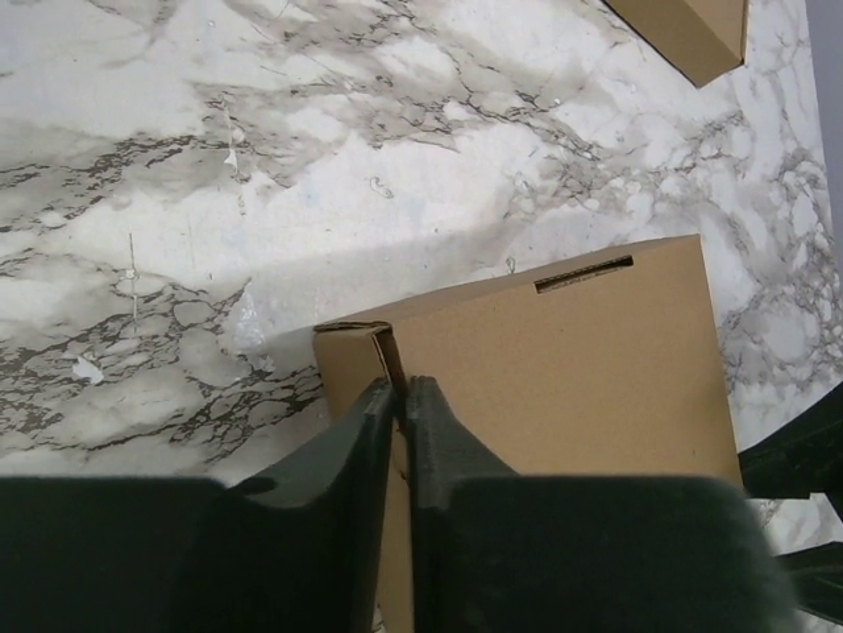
> left or right to line up w/ the box at 698,33?
Right.
> How far past the fingertips, in the pointing direction, is the box at 698,33?
27.5 centimetres.
